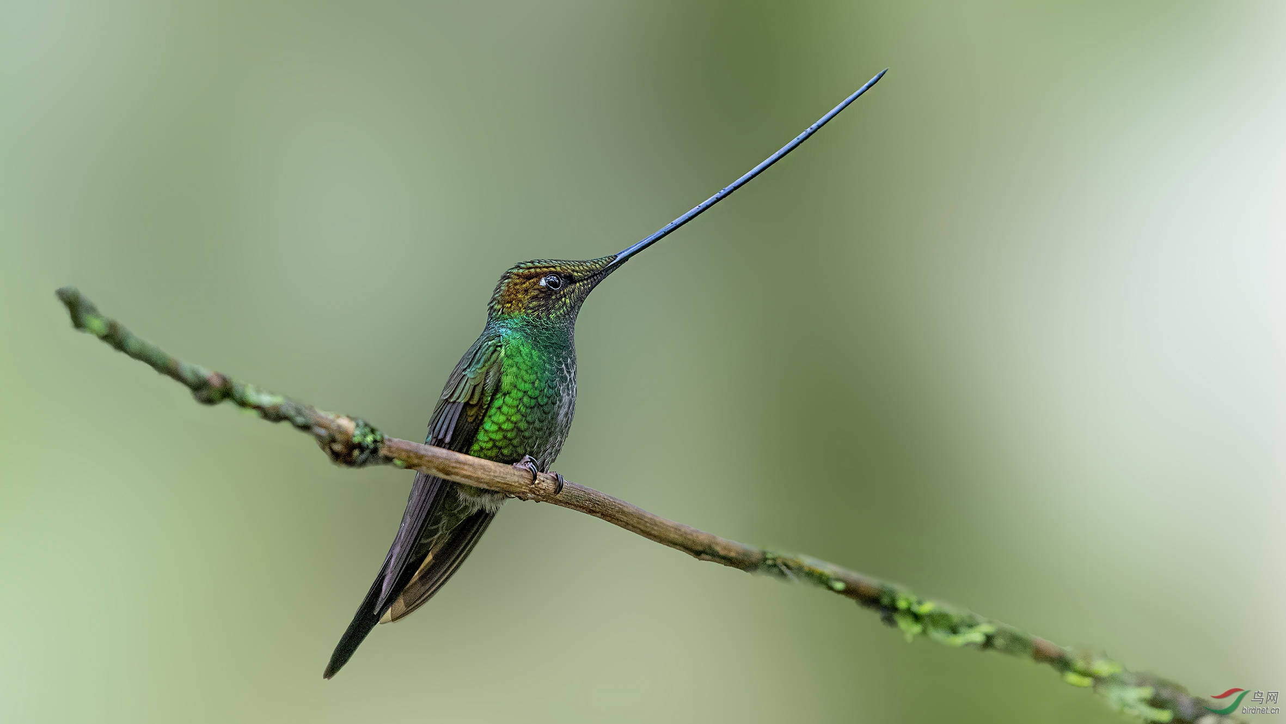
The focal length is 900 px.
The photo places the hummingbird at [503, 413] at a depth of 23 centimetres.
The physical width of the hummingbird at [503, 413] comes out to 4 centimetres.
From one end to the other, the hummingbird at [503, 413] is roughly 21 centimetres.
